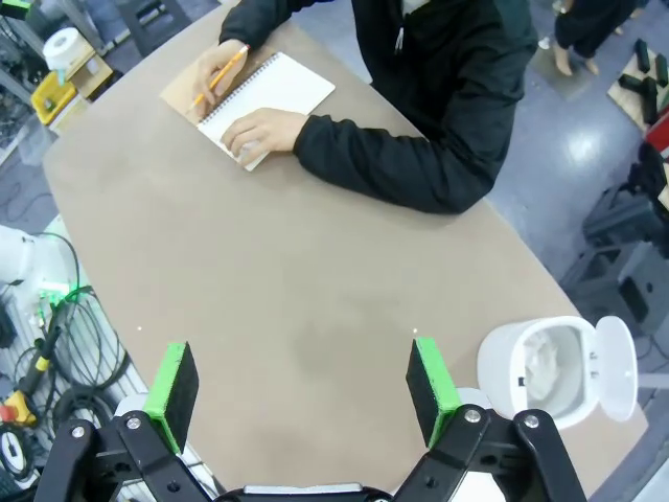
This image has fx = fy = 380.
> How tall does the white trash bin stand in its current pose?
229 mm
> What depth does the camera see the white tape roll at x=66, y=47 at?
1266 mm
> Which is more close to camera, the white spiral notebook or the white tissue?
the white tissue
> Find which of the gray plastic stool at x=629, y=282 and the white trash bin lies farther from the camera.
the gray plastic stool
